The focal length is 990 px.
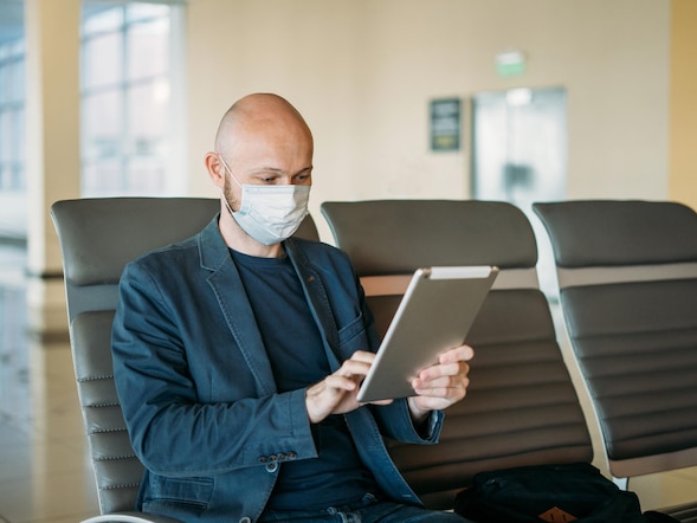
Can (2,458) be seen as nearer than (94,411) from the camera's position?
No

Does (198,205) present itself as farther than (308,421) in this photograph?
Yes

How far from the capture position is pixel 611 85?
362 inches

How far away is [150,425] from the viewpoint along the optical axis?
5.78 feet

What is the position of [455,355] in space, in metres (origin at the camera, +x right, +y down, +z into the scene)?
(0.19, 0.17, 1.77)

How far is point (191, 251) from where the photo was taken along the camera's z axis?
1.98m

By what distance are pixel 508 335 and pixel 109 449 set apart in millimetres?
1081

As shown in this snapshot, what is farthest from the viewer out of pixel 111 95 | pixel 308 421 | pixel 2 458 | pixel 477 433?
pixel 111 95

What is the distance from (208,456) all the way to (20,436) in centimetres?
322

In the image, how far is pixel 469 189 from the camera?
425 inches

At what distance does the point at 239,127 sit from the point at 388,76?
10.1 meters

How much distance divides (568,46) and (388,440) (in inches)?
314

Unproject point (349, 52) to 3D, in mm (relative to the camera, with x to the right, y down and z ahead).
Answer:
(15, -2605, 12328)

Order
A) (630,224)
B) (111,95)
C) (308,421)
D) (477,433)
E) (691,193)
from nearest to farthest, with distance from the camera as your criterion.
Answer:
(308,421)
(477,433)
(630,224)
(691,193)
(111,95)

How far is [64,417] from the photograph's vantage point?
508 cm

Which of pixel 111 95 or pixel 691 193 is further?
pixel 111 95

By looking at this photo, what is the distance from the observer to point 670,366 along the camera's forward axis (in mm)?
2823

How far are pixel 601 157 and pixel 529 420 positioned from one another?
7.19 metres

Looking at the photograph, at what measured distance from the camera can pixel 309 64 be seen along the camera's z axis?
478 inches

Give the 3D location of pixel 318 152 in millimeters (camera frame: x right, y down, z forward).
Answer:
(-361, -1335, 12054)

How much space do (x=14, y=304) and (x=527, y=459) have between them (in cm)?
923

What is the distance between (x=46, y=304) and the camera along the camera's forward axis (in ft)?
34.2

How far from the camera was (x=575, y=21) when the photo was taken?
9.52 m
